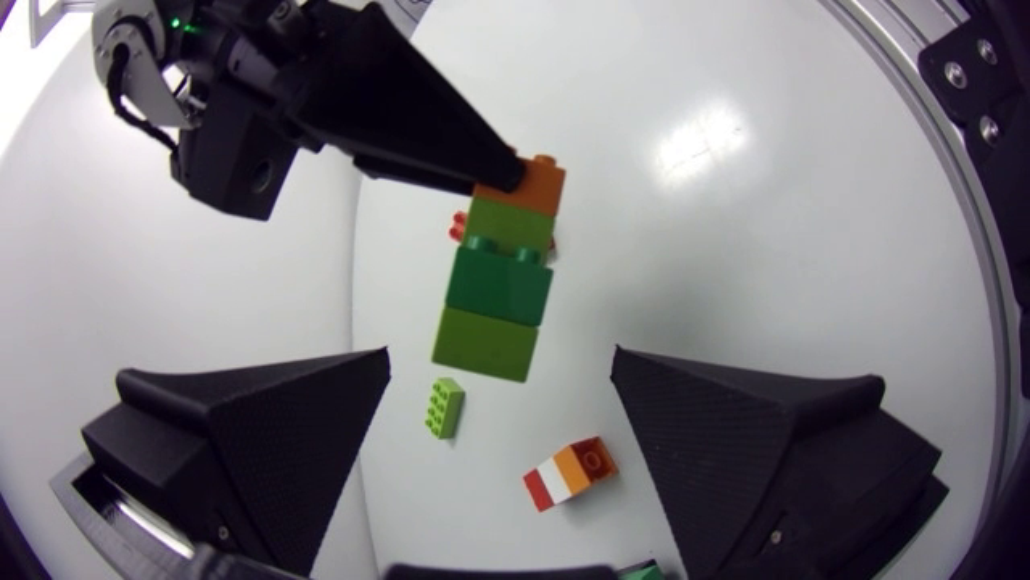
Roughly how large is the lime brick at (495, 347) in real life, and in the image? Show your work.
True size ≈ 3.0 cm
Edges: (439, 334), (531, 356)
Apparent size = √((531 - 439)² + (356 - 334)²) = 95 px
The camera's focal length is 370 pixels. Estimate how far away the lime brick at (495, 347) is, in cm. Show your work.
Depth = focal length × true size / apparent size = 370 × 3.0 / 95 = 11.7 cm
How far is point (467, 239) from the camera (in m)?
0.127
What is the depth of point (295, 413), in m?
0.061
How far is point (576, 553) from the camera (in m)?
0.213
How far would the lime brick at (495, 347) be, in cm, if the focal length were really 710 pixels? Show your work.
Depth = focal length × true size / apparent size = 710 × 3.0 / 95 = 22.4 cm
